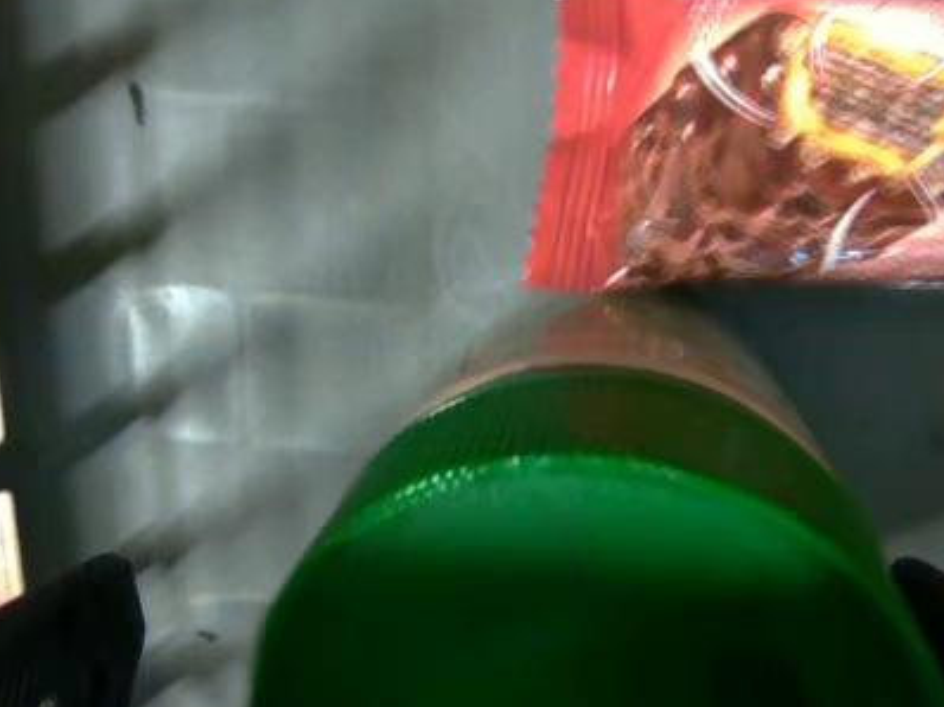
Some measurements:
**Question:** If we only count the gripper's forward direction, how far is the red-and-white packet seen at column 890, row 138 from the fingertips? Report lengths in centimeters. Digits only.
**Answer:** 4.1

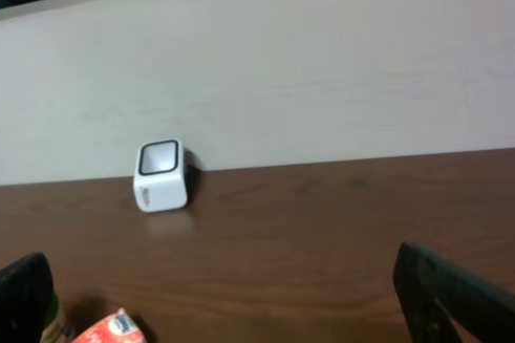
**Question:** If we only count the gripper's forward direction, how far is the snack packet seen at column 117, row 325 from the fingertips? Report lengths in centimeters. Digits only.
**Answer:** 17.2

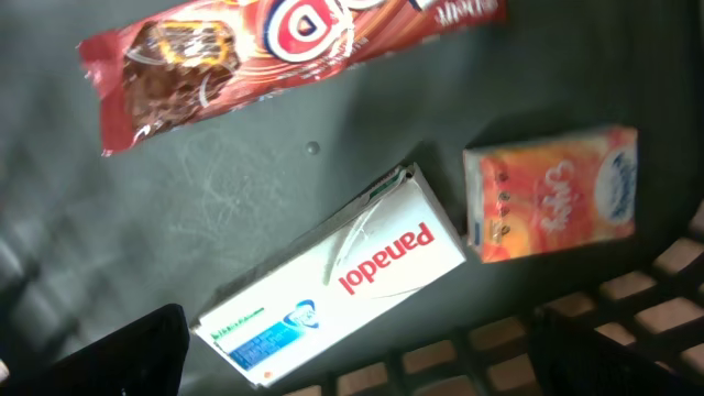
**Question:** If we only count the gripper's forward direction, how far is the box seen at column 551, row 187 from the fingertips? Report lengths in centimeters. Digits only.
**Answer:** 6.9

